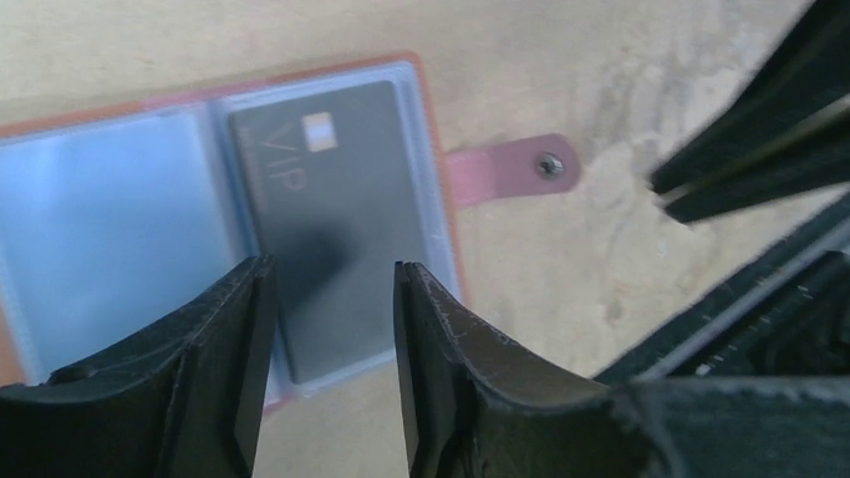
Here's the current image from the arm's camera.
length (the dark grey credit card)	8.4 cm.
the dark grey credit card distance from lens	16.0 cm.
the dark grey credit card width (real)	5.2 cm.
